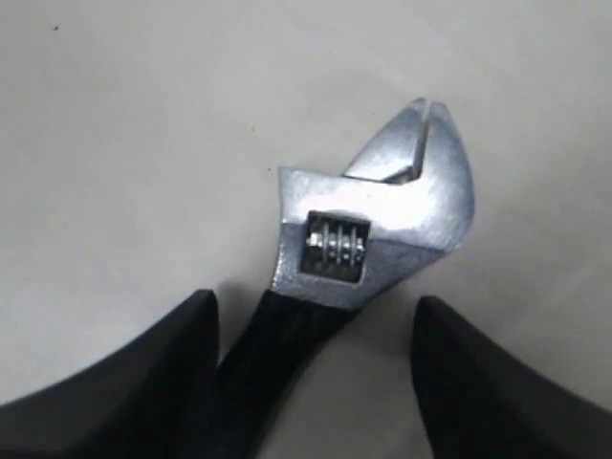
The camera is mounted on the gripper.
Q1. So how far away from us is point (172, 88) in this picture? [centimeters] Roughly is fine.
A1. 13 centimeters

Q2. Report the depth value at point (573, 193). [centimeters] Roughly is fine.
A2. 12 centimeters

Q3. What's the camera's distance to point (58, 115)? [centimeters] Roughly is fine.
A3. 14 centimeters

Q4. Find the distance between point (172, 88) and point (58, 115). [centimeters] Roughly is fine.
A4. 3 centimeters

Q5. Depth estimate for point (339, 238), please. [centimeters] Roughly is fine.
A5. 12 centimeters

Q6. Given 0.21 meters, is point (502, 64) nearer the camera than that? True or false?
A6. true

